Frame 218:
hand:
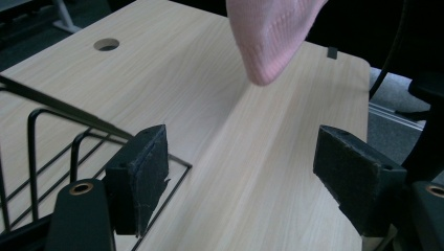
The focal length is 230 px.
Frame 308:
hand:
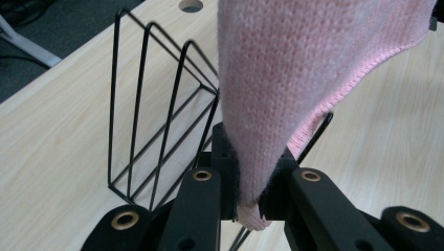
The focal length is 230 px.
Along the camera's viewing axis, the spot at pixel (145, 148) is 30.1 centimetres out.
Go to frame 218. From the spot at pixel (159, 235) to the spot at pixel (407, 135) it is 145.1 centimetres.
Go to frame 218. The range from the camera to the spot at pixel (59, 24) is 165.5 centimetres.
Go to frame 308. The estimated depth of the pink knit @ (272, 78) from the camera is 5.7 centimetres.
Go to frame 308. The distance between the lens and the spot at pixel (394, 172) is 29.9 centimetres.
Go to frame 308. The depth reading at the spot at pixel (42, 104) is 33.2 centimetres.
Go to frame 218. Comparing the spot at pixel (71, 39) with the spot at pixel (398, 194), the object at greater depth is the spot at pixel (71, 39).
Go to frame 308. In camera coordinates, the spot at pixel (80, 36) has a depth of 146.7 centimetres.
